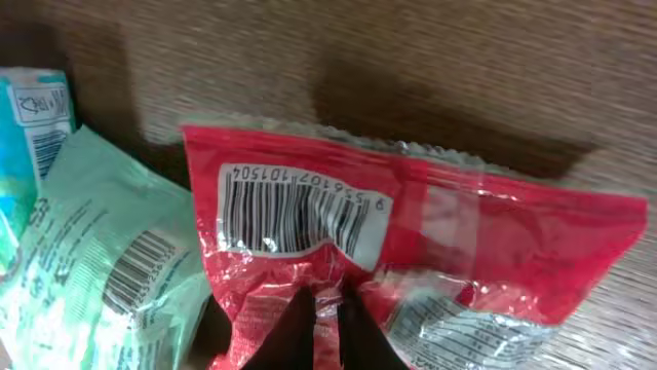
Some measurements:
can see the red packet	yes
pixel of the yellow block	not visible
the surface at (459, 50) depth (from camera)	9 centimeters
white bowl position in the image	not in the image
